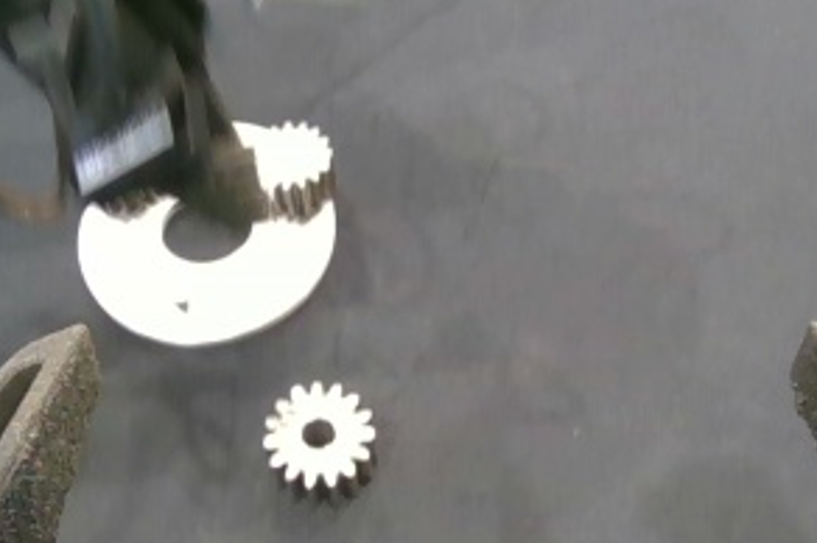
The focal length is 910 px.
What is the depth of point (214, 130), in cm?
35.5
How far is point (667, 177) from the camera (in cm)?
49.2
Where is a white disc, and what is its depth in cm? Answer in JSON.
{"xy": [186, 300], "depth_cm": 46.9}
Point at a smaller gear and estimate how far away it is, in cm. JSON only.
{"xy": [323, 424], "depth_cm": 43.3}
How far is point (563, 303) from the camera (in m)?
0.46
